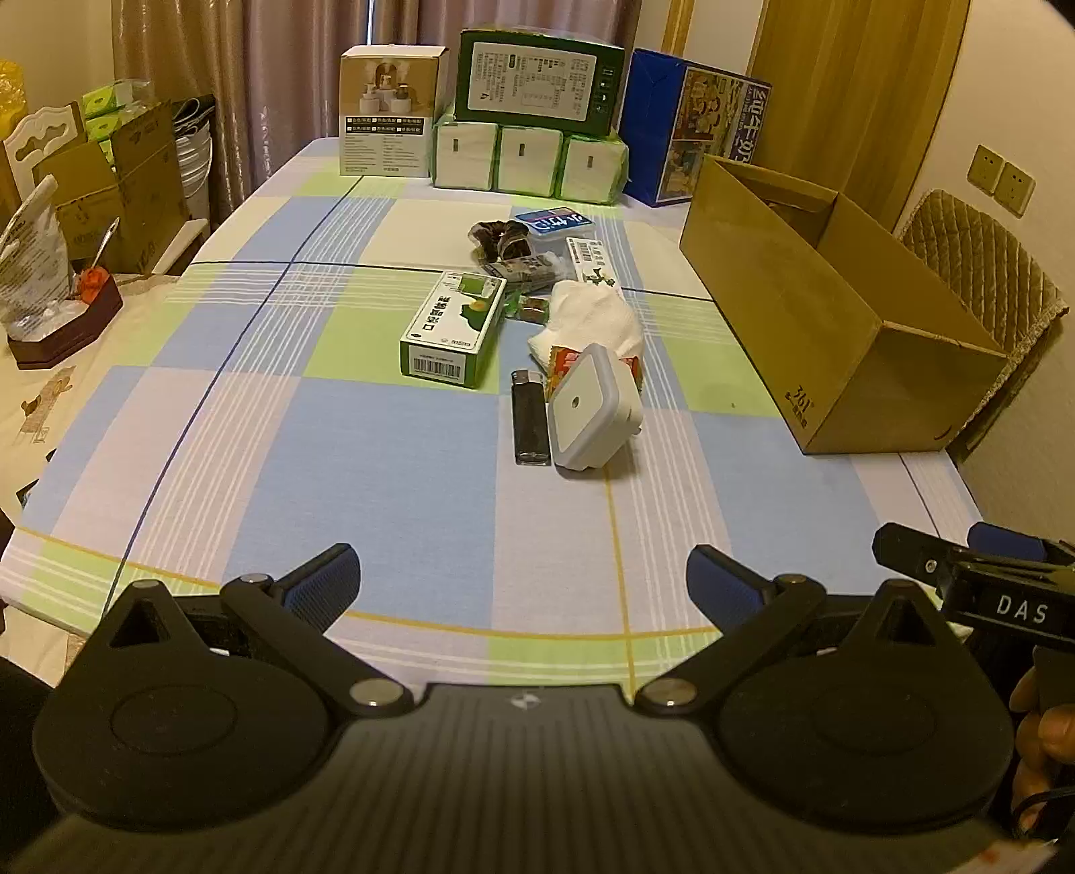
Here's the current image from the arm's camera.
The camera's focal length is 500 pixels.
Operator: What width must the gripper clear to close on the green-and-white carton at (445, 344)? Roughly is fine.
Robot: I'd put it at 6 cm.
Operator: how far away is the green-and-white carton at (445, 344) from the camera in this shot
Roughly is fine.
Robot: It's 35 cm away.
